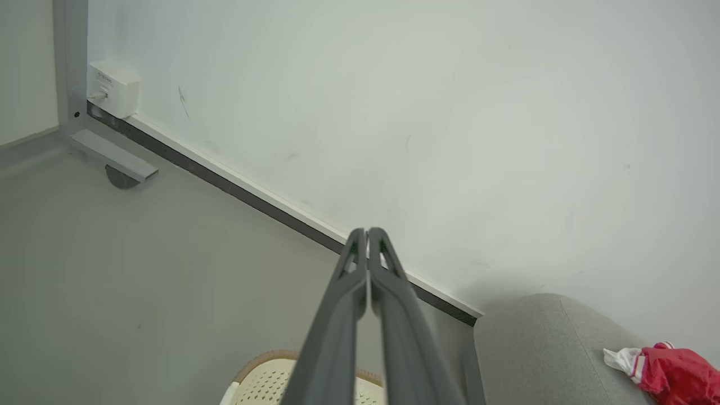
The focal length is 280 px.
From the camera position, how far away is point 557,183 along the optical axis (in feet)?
1.949

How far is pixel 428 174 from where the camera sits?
0.626 m

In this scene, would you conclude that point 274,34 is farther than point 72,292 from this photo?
Yes

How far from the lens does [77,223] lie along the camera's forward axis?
486mm

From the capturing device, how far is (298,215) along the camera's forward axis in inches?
28.97

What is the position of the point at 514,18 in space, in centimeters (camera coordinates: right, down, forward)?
(26.3, -33.0, 45.0)

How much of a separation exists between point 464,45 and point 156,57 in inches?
24.64

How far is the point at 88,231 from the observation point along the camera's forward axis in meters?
0.488

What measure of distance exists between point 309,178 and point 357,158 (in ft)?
0.435

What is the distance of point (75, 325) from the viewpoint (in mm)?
393

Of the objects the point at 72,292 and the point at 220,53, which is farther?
the point at 220,53

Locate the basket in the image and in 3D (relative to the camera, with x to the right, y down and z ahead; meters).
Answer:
(265, 379), at (-0.132, 0.233, 0.378)

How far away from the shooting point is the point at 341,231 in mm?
755

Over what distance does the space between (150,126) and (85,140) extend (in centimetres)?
14.7

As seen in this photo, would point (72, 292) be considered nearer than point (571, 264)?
Yes

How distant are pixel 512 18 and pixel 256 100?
50.8 centimetres

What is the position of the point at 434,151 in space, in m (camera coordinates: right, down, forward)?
(0.163, -0.134, 0.596)

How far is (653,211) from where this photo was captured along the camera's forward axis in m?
0.592
